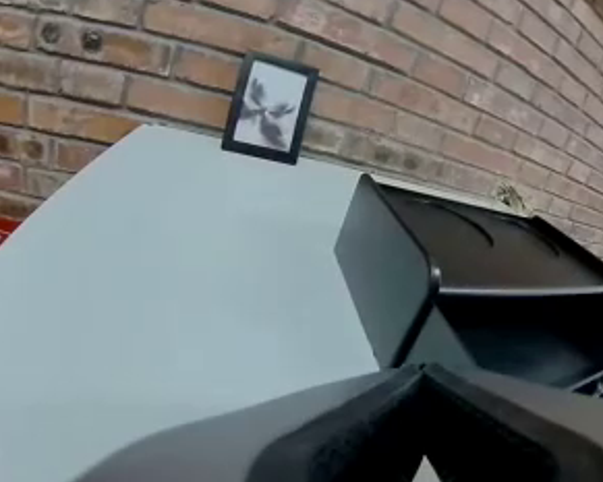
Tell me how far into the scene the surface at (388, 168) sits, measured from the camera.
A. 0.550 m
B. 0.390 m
A.
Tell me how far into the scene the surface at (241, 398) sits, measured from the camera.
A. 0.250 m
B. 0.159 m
B.
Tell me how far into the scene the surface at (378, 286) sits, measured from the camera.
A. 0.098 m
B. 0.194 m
B.
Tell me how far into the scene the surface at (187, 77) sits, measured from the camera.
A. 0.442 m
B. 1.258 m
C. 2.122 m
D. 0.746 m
A.
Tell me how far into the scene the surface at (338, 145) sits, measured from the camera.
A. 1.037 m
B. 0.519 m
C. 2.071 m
B.
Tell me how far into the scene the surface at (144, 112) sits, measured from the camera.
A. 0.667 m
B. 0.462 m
B.
